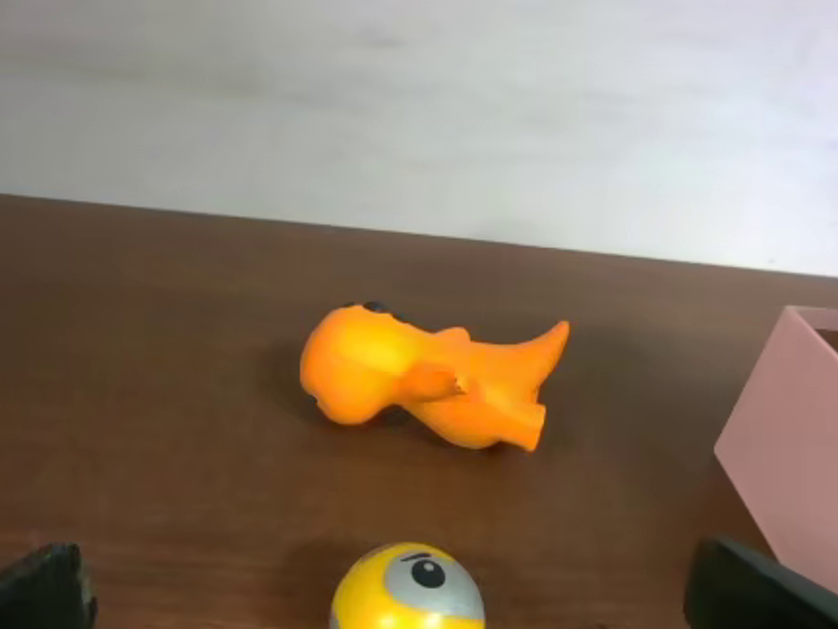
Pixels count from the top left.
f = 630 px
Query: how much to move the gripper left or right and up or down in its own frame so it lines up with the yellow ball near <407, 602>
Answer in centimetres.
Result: right by 0.5 cm, down by 10.4 cm
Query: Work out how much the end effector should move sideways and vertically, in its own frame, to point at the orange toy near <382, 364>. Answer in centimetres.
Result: left by 0.7 cm, down by 8.1 cm
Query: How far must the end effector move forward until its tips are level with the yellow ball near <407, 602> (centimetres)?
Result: 8.8 cm
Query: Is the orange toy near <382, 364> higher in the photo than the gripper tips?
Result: yes
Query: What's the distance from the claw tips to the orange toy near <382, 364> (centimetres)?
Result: 23.8 cm
